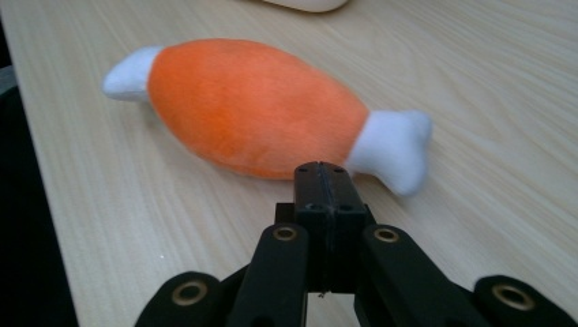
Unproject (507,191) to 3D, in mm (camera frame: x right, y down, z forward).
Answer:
(116, 15, 155)

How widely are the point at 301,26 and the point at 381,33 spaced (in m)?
0.062

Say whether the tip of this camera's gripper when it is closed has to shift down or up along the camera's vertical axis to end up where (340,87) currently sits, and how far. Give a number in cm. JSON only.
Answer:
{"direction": "up", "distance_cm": 4.4}

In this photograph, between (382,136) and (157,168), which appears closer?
(382,136)

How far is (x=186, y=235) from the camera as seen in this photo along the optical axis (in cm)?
15.7

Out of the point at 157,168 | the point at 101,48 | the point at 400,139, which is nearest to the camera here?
the point at 400,139

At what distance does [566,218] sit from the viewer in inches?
5.76

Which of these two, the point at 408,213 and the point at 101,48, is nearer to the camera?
the point at 408,213

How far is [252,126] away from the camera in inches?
5.40

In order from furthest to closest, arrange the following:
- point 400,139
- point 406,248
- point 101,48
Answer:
point 101,48 > point 400,139 > point 406,248

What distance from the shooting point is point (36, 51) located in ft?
0.815

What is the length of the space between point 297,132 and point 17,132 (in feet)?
1.020

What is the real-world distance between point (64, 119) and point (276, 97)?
0.167 meters

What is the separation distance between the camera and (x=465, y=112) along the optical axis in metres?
0.183

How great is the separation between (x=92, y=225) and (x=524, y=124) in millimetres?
257

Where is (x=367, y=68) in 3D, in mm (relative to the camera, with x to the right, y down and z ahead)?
(56, -67, 209)

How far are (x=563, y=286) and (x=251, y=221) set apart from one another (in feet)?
0.482

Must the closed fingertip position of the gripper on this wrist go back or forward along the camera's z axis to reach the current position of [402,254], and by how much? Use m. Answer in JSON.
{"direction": "back", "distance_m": 0.049}

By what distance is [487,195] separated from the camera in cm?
15.5

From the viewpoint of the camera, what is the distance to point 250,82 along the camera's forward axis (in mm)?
139

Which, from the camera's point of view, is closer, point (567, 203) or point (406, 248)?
point (406, 248)

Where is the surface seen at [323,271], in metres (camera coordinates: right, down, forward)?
(0.009, 0.029, 0.078)

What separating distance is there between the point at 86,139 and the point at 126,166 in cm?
4.0

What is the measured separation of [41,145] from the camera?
0.196 m

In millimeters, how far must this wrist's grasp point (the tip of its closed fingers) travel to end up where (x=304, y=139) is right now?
31

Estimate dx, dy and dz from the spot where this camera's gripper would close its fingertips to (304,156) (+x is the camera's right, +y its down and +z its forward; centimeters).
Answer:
(-0.1, -1.0, 2.7)

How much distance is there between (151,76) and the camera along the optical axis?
16.2 centimetres
